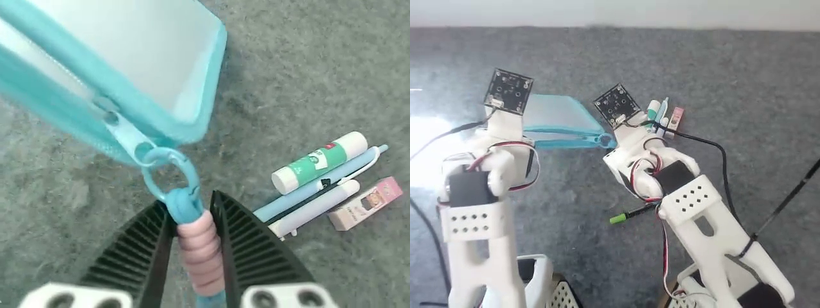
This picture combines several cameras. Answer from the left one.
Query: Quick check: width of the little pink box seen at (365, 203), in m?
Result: Close to 0.017 m.
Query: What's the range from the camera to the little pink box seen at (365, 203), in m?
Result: The little pink box seen at (365, 203) sits about 0.228 m away.
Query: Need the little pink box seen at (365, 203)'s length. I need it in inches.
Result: My estimate is 2.5 in.
